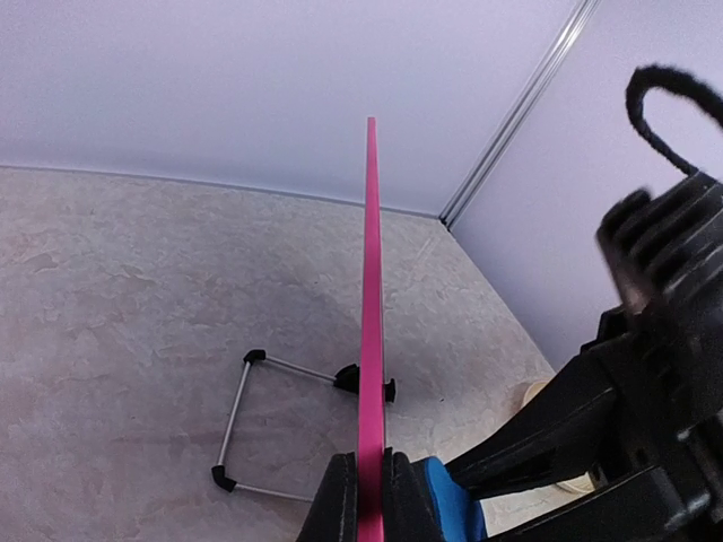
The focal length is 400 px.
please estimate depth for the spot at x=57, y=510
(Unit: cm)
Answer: 19.9 centimetres
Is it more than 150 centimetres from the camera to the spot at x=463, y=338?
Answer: no
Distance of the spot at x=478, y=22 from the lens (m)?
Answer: 0.617 metres
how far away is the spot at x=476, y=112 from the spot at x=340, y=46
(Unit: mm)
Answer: 352 millimetres
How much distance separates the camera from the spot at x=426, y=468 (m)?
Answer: 0.111 metres
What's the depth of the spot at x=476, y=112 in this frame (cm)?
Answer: 78.0 centimetres
